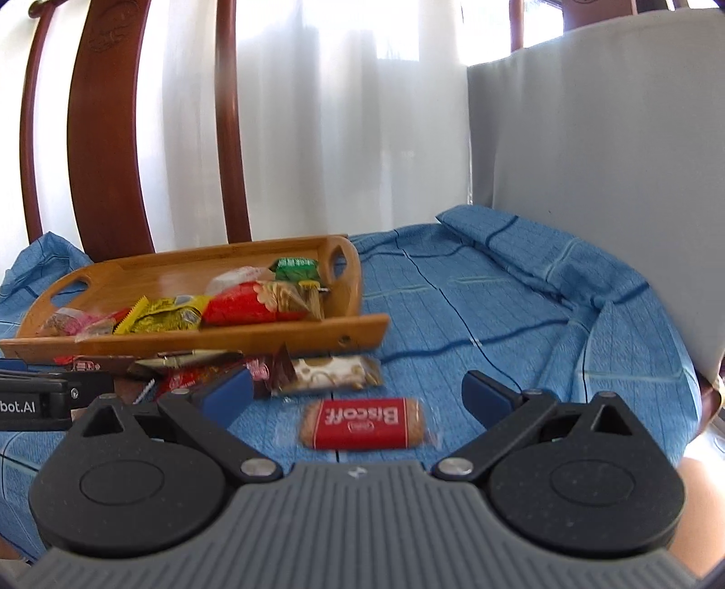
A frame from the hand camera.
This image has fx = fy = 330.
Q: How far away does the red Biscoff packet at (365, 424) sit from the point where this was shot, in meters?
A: About 0.158 meters
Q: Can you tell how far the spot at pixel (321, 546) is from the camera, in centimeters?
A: About 3.8 centimeters
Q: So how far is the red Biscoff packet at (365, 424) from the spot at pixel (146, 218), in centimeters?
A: About 42.8 centimeters
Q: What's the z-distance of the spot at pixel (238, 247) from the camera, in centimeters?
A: About 42.9 centimeters
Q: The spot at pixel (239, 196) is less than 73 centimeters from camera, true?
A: Yep
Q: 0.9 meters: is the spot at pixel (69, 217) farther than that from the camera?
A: Nope
